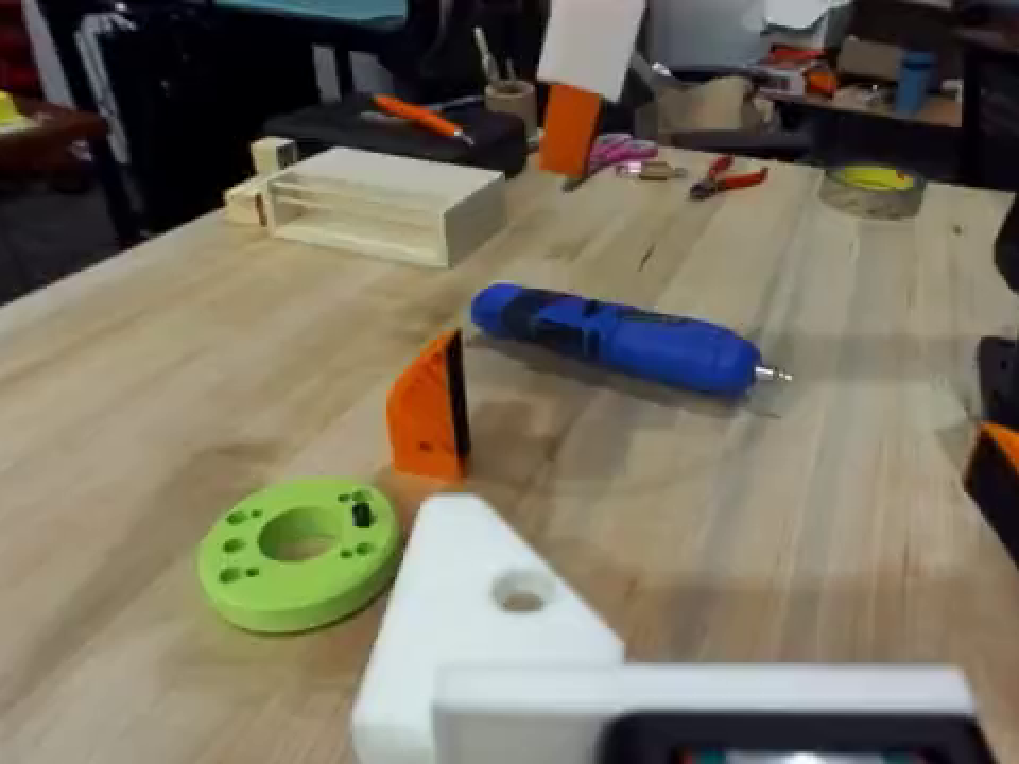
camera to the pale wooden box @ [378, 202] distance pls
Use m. Roughly 0.657 m.
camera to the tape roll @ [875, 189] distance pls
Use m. Roughly 0.791 m.
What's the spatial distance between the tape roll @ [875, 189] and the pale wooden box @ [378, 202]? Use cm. 48.8 cm or so.
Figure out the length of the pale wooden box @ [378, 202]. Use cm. close to 21.6 cm
